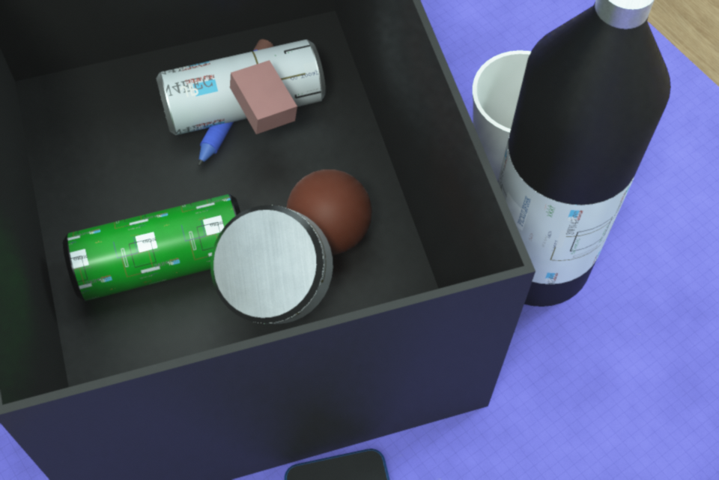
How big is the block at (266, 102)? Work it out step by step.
Real size ≈ 5.4 cm
Endpoints: (246, 68), (279, 125)
Size in pixels = √((279 - 246)² + (125 - 68)²) = 66 px
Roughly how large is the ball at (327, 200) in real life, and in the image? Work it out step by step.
Real size ≈ 6.3 cm
Endpoints: (305, 177), (363, 236)
Size in pixels = √((363 - 305)² + (236 - 177)²) = 83 px
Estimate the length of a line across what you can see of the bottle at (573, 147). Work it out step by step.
Real size ≈ 8.4 cm
Endpoints: (509, 132), (639, 164)
Size in pixels = √((639 - 509)² + (164 - 132)²) = 134 px
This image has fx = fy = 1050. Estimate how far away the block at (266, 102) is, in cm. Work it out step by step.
Distance from the camera = focal length · real size / size in pixels = 1050 · 5.4 / 66 = 85.9 cm
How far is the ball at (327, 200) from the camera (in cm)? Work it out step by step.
Distance from the camera = focal length · real size / size in pixels = 1050 · 6.3 / 83 = 79.7 cm
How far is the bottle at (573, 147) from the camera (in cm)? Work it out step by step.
Distance from the camera = focal length · real size / size in pixels = 1050 · 8.4 / 134 = 65.8 cm
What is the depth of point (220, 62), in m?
0.863
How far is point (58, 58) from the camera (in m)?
0.905
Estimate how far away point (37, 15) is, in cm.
85.5
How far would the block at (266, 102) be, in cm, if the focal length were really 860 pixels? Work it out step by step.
Distance from the camera = focal length · real size / size in pixels = 860 · 5.4 / 66 = 70.4 cm
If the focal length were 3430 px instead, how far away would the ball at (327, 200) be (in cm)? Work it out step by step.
Distance from the camera = focal length · real size / size in pixels = 3430 · 6.3 / 83 = 260.3 cm
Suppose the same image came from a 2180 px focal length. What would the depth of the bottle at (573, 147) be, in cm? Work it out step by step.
Distance from the camera = focal length · real size / size in pixels = 2180 · 8.4 / 134 = 136.7 cm
